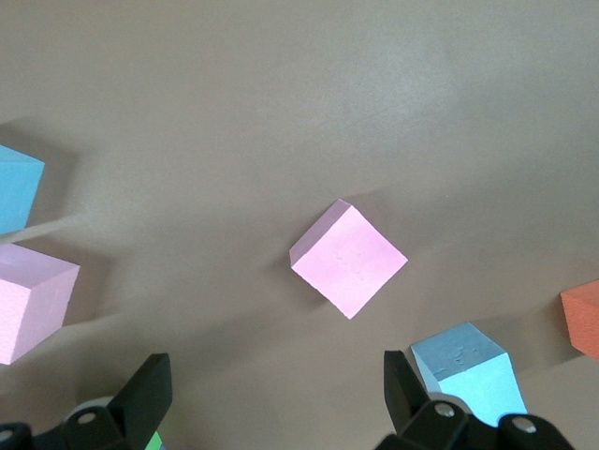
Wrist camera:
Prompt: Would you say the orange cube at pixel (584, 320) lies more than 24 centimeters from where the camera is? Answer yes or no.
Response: Yes.

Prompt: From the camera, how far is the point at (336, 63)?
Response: 29.9 centimeters.

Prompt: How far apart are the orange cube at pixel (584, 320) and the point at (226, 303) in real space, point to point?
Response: 32.3 centimeters.

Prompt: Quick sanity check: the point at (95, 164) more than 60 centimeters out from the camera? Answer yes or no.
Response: No.

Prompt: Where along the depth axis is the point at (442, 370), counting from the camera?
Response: 29.2 centimeters.

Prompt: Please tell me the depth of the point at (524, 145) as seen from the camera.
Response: 32.0 centimeters.

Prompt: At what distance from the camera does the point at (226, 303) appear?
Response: 32.4 centimeters.

